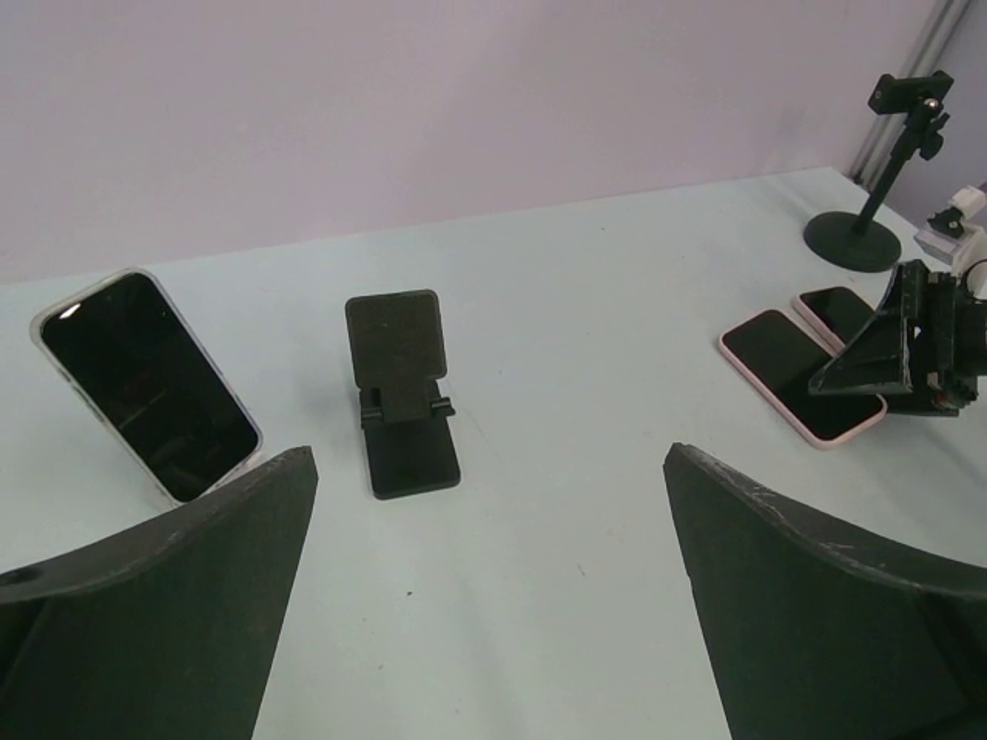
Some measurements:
Forward gap along the approach axis between gripper tips and the black stand at (x=395, y=330)?
A: 42 cm
B: 22 cm
B
left or right to line up w/ the black stand at (x=395, y=330)?
A: right
B: left
B
